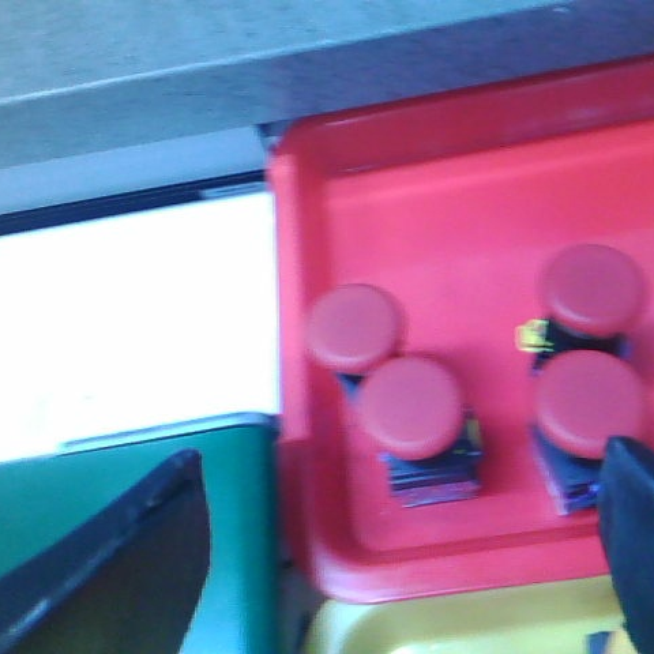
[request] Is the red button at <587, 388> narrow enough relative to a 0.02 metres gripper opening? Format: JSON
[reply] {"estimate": false}
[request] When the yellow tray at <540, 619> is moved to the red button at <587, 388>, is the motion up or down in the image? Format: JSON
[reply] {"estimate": "up"}
